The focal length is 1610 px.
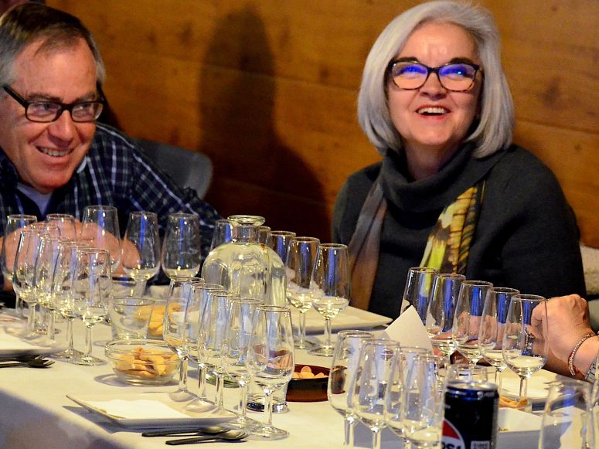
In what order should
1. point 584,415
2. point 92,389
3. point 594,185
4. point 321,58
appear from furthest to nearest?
point 321,58, point 594,185, point 92,389, point 584,415

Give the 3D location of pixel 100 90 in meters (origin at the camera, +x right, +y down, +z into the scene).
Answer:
(-0.48, -0.32, 3.82)

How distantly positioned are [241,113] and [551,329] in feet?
8.68

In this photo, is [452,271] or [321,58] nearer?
[452,271]

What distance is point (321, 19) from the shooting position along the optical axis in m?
5.17

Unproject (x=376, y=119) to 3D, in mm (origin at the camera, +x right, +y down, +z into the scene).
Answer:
(187, -255, 3904)

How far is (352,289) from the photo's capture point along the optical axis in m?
3.86

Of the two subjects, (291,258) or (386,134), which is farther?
(386,134)

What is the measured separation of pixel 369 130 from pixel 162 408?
5.19 feet

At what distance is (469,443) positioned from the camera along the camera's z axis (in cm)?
195

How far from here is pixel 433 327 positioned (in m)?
2.65

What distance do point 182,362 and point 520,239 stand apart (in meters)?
1.19

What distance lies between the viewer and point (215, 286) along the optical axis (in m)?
2.50

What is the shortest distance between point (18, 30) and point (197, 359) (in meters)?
1.24

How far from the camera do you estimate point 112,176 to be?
3794 mm

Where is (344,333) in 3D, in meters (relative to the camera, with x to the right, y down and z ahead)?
(0.08, 0.19, 2.88)

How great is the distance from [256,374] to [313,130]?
295 centimetres

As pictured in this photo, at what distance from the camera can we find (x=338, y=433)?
96.0 inches

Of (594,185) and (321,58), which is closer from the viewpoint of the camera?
(594,185)

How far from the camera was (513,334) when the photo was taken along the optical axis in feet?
8.44

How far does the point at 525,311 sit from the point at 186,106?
3.32 m

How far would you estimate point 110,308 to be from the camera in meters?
2.86

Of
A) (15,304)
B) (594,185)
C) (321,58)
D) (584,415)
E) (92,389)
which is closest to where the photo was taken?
(584,415)
